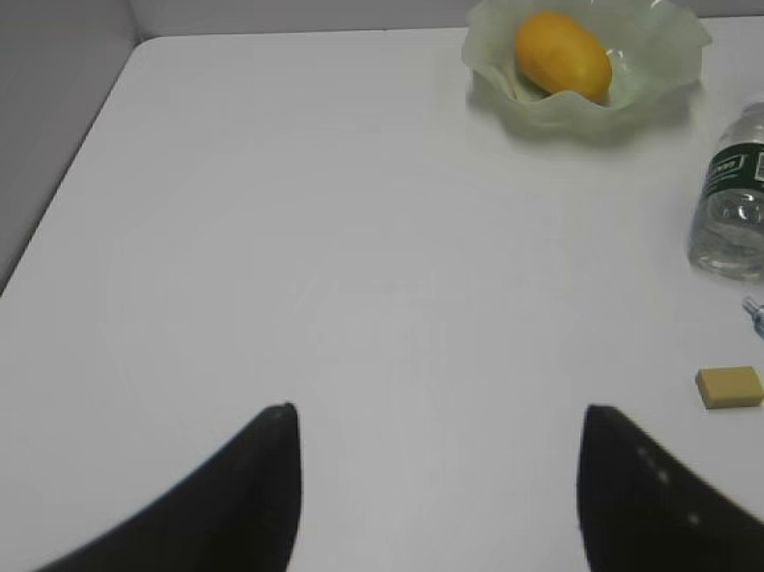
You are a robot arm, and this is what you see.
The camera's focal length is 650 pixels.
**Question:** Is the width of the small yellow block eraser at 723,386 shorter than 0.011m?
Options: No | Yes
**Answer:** No

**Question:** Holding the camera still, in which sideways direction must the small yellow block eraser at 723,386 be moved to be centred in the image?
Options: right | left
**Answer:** left

